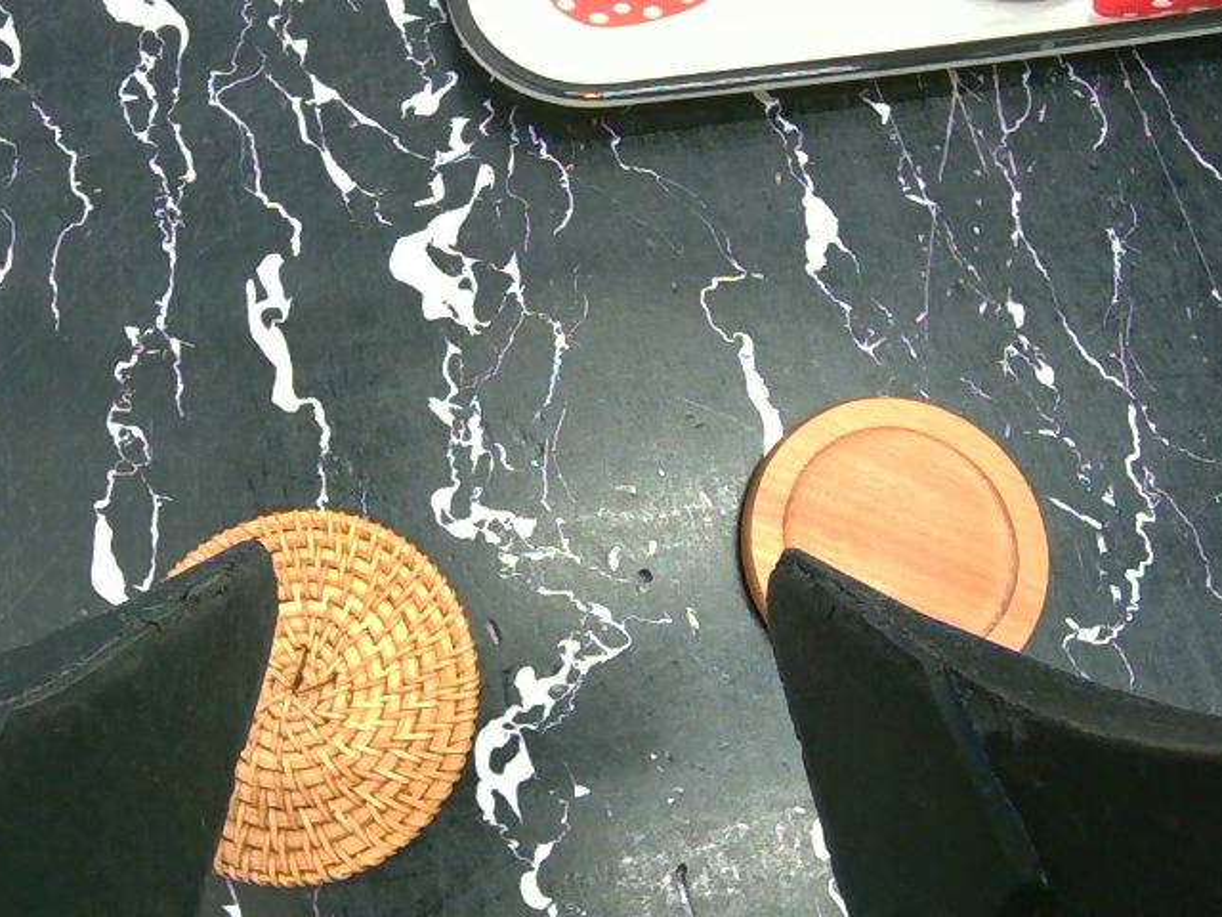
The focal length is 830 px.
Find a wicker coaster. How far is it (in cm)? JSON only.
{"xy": [354, 759], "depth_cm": 21.8}
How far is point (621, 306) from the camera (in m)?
0.26
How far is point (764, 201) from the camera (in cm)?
27.0
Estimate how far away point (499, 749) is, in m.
0.23
